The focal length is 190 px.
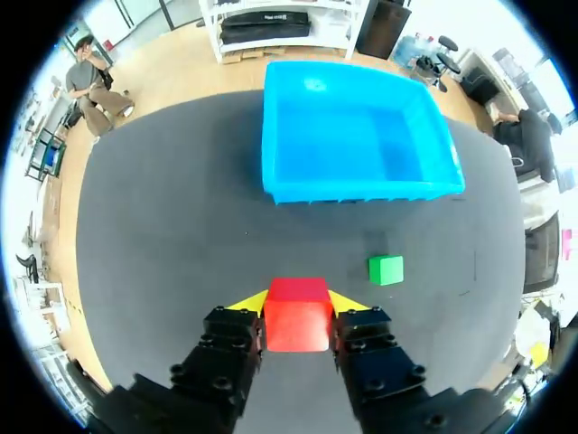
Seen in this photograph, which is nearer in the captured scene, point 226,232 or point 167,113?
point 226,232

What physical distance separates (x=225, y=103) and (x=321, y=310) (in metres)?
0.29

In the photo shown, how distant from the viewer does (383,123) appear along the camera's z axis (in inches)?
9.28

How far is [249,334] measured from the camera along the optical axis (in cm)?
6.9

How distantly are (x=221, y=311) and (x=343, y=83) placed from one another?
27.0 cm

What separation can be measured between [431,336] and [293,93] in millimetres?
408

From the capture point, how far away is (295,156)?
22.0cm

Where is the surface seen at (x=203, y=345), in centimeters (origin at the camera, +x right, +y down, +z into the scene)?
(-3.9, 5.2, 5.9)

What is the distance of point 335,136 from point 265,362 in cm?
30.0

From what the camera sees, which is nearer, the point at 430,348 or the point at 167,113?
the point at 430,348

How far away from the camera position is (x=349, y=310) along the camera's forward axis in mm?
83

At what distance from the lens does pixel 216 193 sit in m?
0.21

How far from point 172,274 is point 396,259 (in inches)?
10.34

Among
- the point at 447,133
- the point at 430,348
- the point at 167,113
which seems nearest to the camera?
the point at 447,133

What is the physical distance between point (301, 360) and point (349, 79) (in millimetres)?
358

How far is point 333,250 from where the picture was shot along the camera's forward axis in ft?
0.69

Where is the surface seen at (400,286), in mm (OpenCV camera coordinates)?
(132, 83, 208)

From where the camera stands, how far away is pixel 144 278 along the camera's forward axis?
0.609ft

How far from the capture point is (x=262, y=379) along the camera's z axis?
0.18 metres

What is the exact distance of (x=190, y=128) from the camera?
0.23m

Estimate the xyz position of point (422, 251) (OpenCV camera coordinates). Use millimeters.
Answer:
(169, 42, 216)

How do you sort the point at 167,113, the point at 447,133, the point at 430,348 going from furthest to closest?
1. the point at 167,113
2. the point at 430,348
3. the point at 447,133
